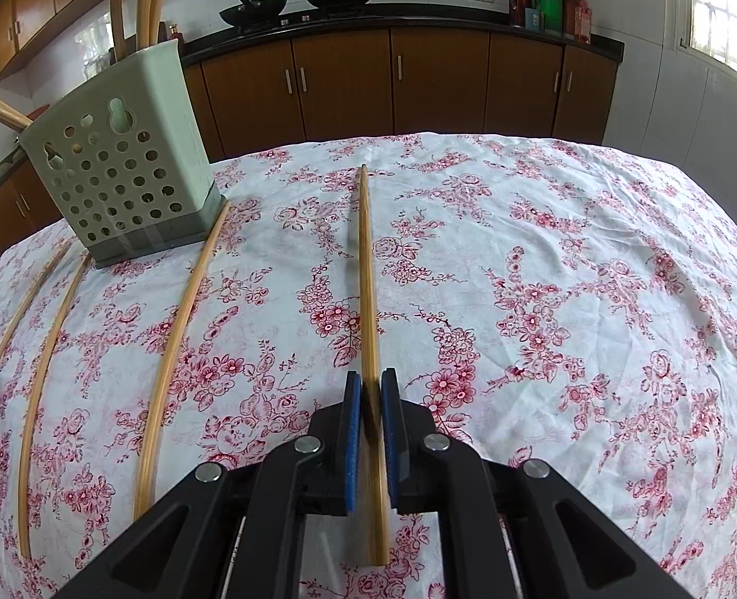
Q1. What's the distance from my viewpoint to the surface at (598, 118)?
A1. About 111.6 cm.

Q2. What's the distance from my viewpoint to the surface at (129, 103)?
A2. About 11.7 cm.

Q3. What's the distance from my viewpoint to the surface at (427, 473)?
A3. About 6.7 cm.

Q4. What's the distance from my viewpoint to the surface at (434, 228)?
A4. About 19.3 cm.

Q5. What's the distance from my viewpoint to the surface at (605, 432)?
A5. About 10.0 cm.

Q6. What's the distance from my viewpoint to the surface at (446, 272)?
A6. About 16.8 cm.

